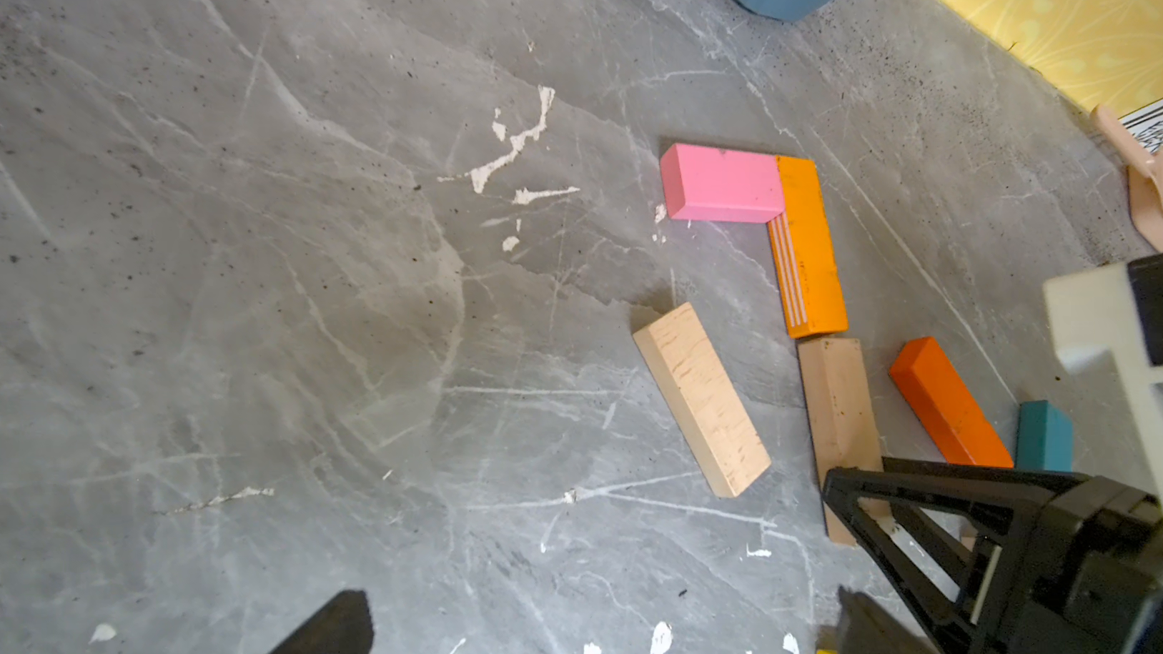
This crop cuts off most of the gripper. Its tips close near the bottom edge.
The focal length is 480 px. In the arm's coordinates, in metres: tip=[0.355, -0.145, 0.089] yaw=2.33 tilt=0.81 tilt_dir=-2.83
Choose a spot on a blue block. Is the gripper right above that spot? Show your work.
Blue block: pixel (1046, 438)
Going straight down, the gripper lands at: (498, 556)
Gap right in the image ≈ 0.331 m
Gap up in the image ≈ 0.044 m
Image right, in the arm's axes = (cos(yaw), sin(yaw)) = (cos(2.33), sin(2.33)) = (-0.688, 0.725)
Image up, in the arm's axes = (-sin(yaw), cos(yaw)) = (-0.725, -0.688)
Move = gap right × image right + gap up × image up = 0.331 × (-0.688, 0.725) + 0.044 × (-0.725, -0.688) = (-0.260, 0.210) m
Goal = tip + move = (0.355, -0.145) + (-0.260, 0.210) = (0.095, 0.065) m
Length of the move = √((-0.260)² + 0.210²) = 0.334 m
Lined up (within 0.02 m)? 0.334 ≥ 0.02, so no
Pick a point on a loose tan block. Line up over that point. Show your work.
Loose tan block: pixel (700, 397)
Going straight down, the gripper lands at: (498, 556)
Gap right in the image ≈ 0.077 m
Gap up in the image ≈ 0.055 m
Image right, in the arm's axes = (cos(yaw), sin(yaw)) = (cos(2.33), sin(2.33)) = (-0.688, 0.725)
Image up, in the arm's axes = (-sin(yaw), cos(yaw)) = (-0.725, -0.688)
Move = gap right × image right + gap up × image up = 0.077 × (-0.688, 0.725) + 0.055 × (-0.725, -0.688) = (-0.093, 0.018) m
Goal = tip + move = (0.355, -0.145) + (-0.093, 0.018) = (0.262, -0.127) m
Length of the move = √((-0.093)² + 0.018²) = 0.095 m
Lined up before the move (within 0.02 m)? 0.095 ≥ 0.02, so no
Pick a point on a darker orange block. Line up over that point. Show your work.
Darker orange block: pixel (947, 404)
Going straight down, the gripper lands at: (498, 556)
Gap right in the image ≈ 0.240 m
Gap up in the image ≈ 0.059 m
Image right, in the arm's axes = (cos(yaw), sin(yaw)) = (cos(2.33), sin(2.33)) = (-0.688, 0.725)
Image up, in the arm's axes = (-sin(yaw), cos(yaw)) = (-0.725, -0.688)
Move = gap right × image right + gap up × image up = 0.240 × (-0.688, 0.725) + 0.059 × (-0.725, -0.688) = (-0.208, 0.133) m
Goal = tip + move = (0.355, -0.145) + (-0.208, 0.133) = (0.147, -0.012) m
Length of the move = √((-0.208)² + 0.133²) = 0.247 m
Lined up before the move (within 0.02 m)? 0.247 ≥ 0.02, so no
